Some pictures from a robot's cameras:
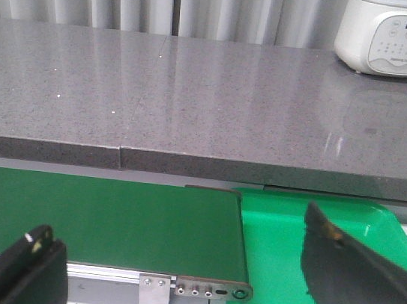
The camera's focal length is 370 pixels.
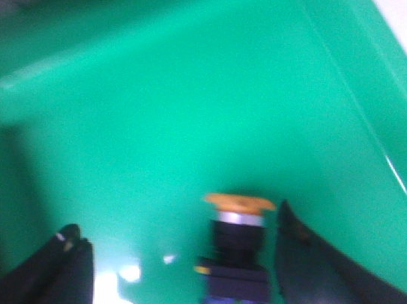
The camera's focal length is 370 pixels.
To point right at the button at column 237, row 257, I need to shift 3.0 cm right and 5.2 cm down.
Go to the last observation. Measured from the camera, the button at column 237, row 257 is 19.4 cm away.
